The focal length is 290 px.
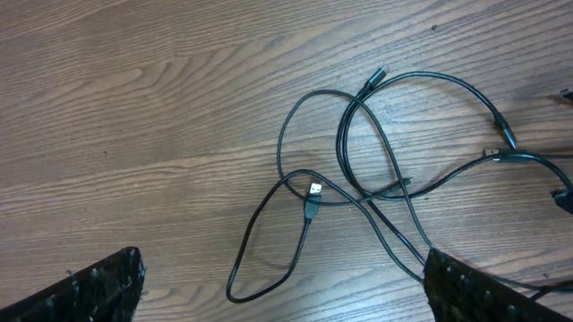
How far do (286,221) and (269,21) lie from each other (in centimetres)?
23.5

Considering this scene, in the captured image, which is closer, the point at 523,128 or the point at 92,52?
the point at 523,128

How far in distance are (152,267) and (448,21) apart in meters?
0.455

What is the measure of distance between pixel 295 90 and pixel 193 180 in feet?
0.539

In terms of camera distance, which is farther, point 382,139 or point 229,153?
point 229,153

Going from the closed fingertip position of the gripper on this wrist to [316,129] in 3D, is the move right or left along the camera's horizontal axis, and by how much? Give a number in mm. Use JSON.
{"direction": "right", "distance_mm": 34}

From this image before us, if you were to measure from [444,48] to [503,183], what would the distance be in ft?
0.518

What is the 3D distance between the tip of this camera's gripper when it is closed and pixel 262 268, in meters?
0.273

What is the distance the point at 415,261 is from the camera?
32.3 centimetres

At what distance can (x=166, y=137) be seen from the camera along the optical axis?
14.31 inches

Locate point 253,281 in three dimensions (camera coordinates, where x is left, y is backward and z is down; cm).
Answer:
(4.1, -35.2, 14.5)

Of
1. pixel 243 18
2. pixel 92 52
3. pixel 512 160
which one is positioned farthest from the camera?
pixel 92 52

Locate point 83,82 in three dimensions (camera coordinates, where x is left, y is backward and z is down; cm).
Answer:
(26.8, -37.9, -10.4)

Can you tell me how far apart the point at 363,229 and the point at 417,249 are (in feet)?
0.204

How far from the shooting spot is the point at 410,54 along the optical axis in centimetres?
31.7

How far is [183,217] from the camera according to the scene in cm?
36.3

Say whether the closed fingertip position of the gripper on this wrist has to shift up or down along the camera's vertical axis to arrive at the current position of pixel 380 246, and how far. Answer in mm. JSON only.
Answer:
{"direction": "down", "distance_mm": 62}

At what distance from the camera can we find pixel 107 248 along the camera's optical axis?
1.248 ft

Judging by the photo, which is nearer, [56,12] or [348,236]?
[348,236]

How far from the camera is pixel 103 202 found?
38.0cm

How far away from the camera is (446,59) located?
0.311 meters

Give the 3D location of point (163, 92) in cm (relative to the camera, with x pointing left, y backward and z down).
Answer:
(15.5, -36.2, -8.6)

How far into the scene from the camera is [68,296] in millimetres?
64

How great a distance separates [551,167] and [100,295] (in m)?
0.382

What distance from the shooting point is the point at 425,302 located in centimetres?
32.2

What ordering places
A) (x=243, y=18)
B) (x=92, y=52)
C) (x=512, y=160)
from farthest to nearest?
(x=92, y=52) > (x=243, y=18) > (x=512, y=160)

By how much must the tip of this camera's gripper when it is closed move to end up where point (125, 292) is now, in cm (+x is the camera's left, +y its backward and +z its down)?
(4.7, 1.0, 0.5)
